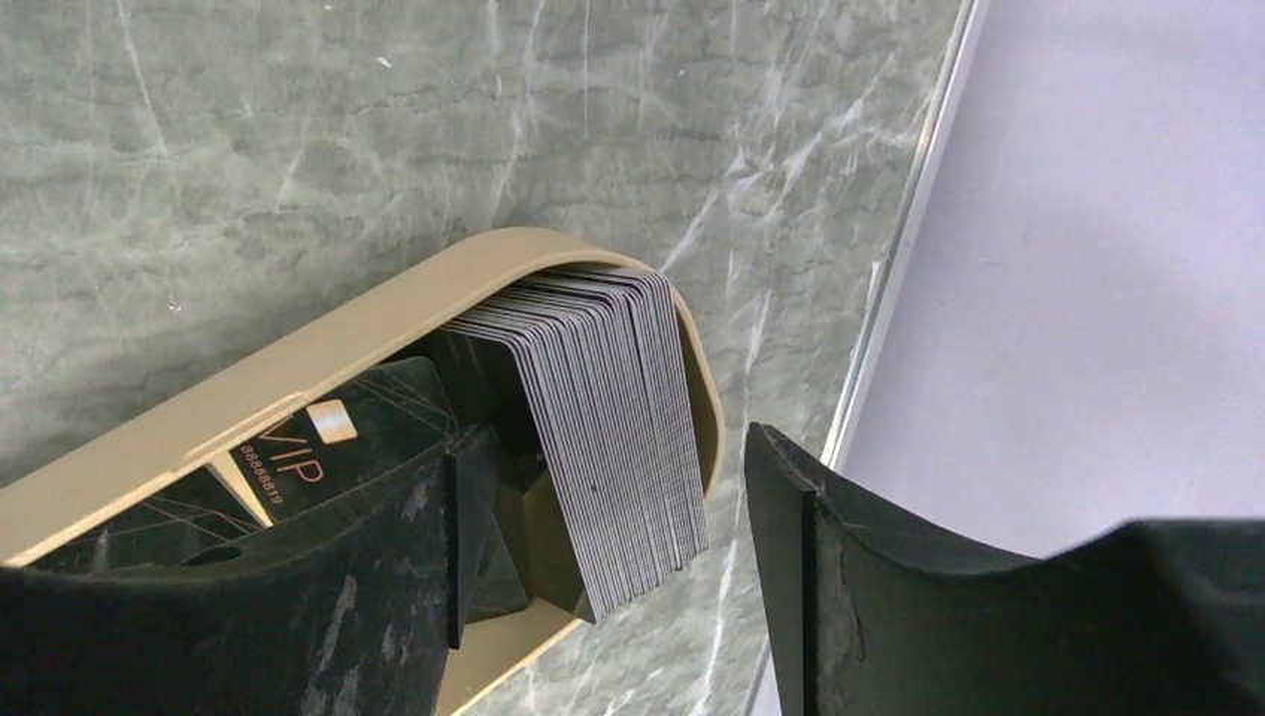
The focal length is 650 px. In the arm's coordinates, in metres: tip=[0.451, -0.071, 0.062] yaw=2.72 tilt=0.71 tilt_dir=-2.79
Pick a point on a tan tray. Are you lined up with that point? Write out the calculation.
Tan tray: pixel (164, 443)
Going straight down, the gripper lands at: (606, 424)
Offset right in the picture ≈ -0.087 m
Offset up in the picture ≈ 0.010 m (as if seen from straight overhead; perspective puts the point's pixel below the landing spot)
Picture right, in the arm's axes = (cos(yaw), sin(yaw)) = (cos(2.72), sin(2.72)) = (-0.912, 0.409)
Picture up, in the arm's axes = (-sin(yaw), cos(yaw)) = (-0.409, -0.912)
Move = offset right * picture right + offset up * picture up = -0.087 * (-0.912, 0.409) + 0.010 * (-0.409, -0.912) = (0.075, -0.045) m
Goal = tip + move = (0.451, -0.071) + (0.075, -0.045) = (0.526, -0.116) m
Length of the move = sqrt(0.075^2 + (-0.045)^2) = 0.087 m
Lined up (within 0.02 m)? 0.087 >= 0.02, so no
